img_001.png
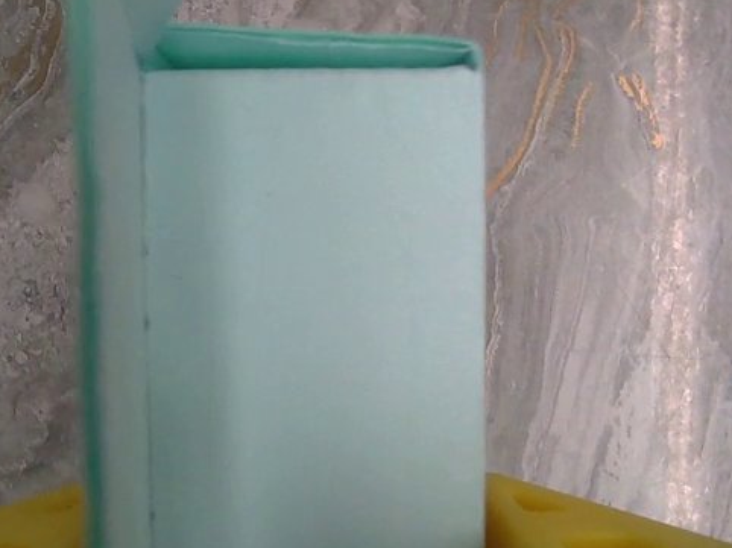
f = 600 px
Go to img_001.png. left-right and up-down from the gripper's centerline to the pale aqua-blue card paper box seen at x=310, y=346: right by 2 millimetres, up by 34 millimetres
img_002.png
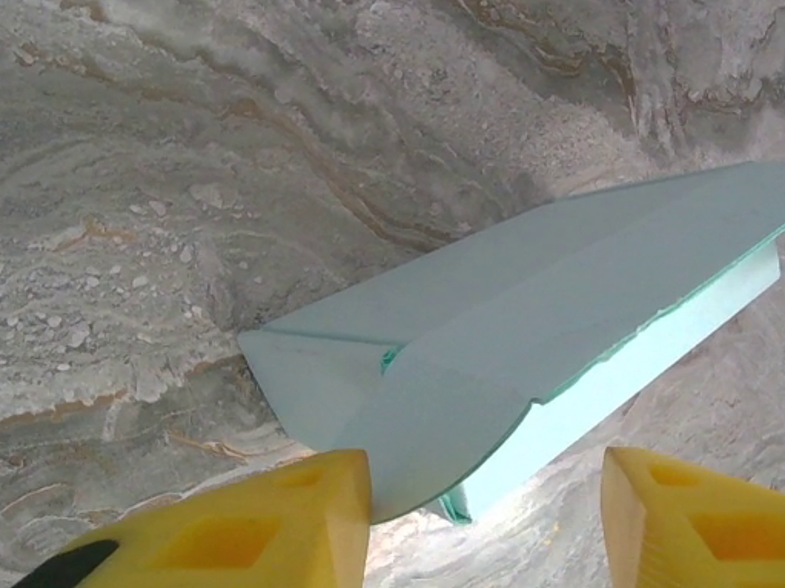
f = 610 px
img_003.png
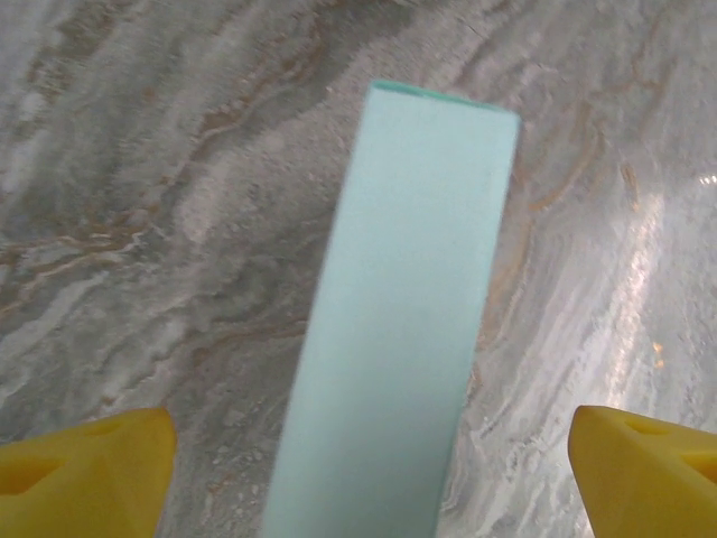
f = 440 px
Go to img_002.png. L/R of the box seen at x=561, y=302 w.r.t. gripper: right
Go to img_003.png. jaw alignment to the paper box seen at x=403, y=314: right by 8 millimetres, up by 16 millimetres
